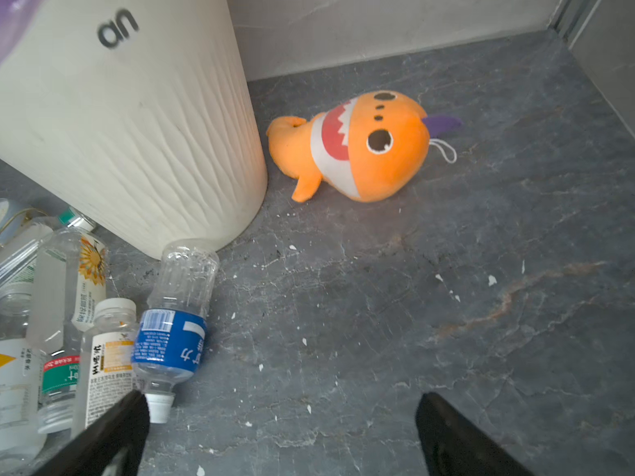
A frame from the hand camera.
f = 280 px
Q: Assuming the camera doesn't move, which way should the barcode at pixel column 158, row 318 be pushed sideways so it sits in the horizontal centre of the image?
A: Right.
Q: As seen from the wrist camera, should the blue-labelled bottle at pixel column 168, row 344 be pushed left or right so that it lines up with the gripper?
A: Right.
